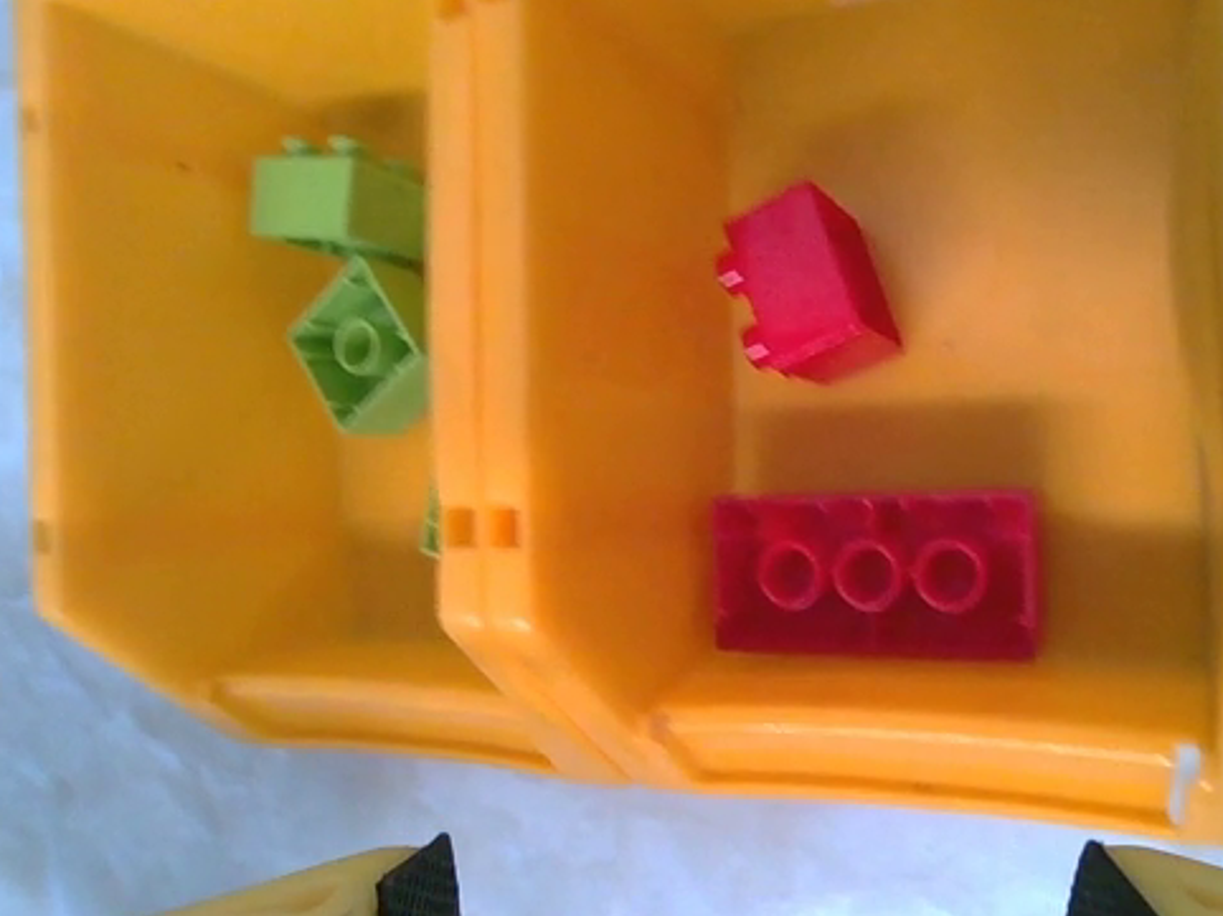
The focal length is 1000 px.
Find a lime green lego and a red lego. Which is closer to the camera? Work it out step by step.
Lime green lego: pixel (361, 333), depth ≈ 24.8 cm
Red lego: pixel (800, 267), depth ≈ 18.8 cm
Comparison: 18.8 < 24.8
Closer: red lego
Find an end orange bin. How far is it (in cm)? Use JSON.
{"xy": [1049, 97], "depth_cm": 20.1}
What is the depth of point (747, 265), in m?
0.192
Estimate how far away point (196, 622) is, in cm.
23.8
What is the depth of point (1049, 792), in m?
0.172
